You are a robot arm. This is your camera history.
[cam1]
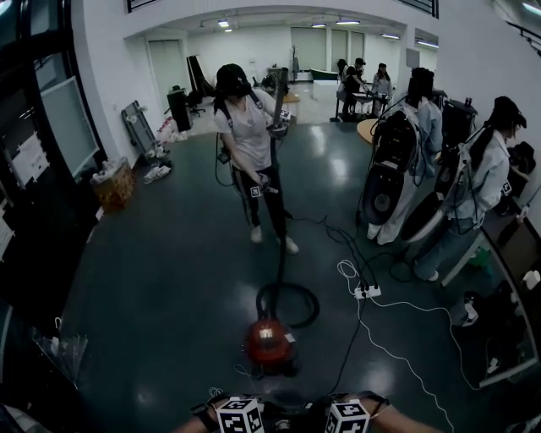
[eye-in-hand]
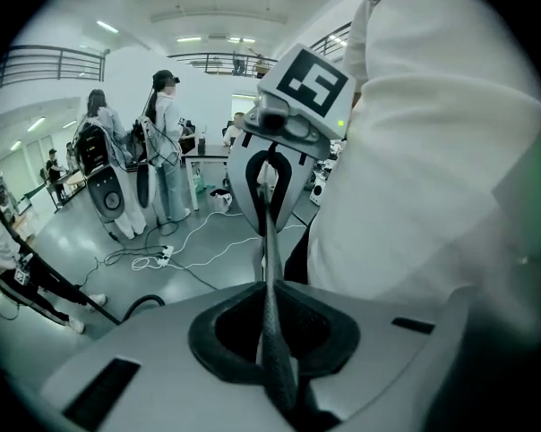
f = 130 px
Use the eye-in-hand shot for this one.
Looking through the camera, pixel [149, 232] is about 146 cm away.
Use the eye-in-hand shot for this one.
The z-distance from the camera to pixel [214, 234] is 166 cm.
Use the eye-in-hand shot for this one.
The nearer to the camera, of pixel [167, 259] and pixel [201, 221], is pixel [167, 259].
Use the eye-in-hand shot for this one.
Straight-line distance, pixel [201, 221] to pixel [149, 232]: 76 cm.
